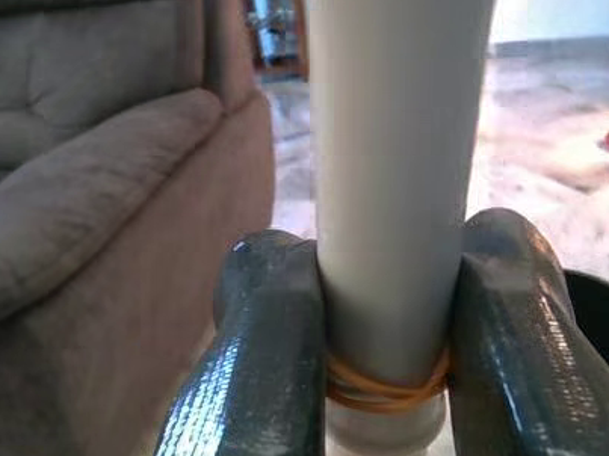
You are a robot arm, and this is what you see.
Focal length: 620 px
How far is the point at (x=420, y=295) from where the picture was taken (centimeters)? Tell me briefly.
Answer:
Estimated at 8.1 centimetres.
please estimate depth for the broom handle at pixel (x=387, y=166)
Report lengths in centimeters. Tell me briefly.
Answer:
Around 7.0 centimetres.
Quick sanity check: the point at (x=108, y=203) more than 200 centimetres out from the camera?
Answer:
no
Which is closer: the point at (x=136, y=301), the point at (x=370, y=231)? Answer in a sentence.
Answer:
The point at (x=370, y=231) is nearer the lens.
